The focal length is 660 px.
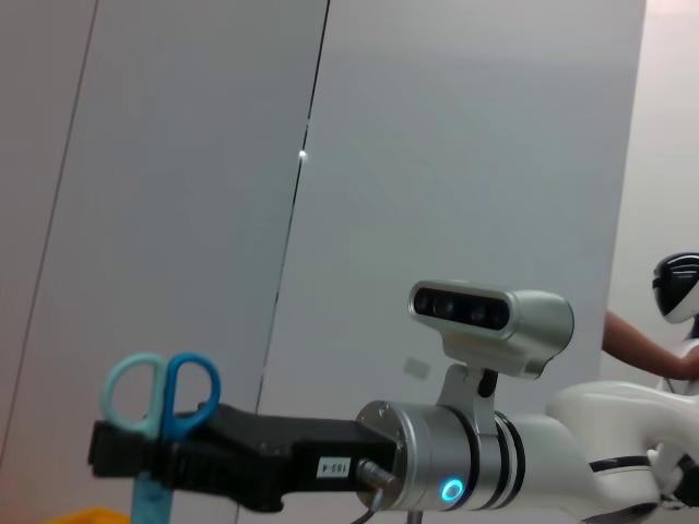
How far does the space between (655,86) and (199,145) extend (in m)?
2.53

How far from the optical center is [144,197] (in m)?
0.59

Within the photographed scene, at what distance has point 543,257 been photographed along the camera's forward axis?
2.603 ft

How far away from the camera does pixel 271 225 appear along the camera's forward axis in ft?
2.73

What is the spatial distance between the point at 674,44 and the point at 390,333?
254.4 cm

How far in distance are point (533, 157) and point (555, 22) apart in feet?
0.56

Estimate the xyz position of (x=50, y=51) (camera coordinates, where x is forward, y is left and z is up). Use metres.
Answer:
(0.476, 0.207, 0.151)

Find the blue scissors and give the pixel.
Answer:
(162, 419)

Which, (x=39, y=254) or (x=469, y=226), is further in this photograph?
(x=469, y=226)

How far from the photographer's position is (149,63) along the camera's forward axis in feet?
1.90

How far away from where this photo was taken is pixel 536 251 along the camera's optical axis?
2.611ft

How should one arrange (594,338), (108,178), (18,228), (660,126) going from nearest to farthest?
(18,228) < (108,178) < (594,338) < (660,126)

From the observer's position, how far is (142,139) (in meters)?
0.58

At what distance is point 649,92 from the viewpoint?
2688 millimetres

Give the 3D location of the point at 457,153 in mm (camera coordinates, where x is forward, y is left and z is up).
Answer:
(834, -143, 140)

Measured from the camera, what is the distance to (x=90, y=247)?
0.54 meters

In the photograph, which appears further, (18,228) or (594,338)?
(594,338)

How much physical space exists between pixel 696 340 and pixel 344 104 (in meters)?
1.45
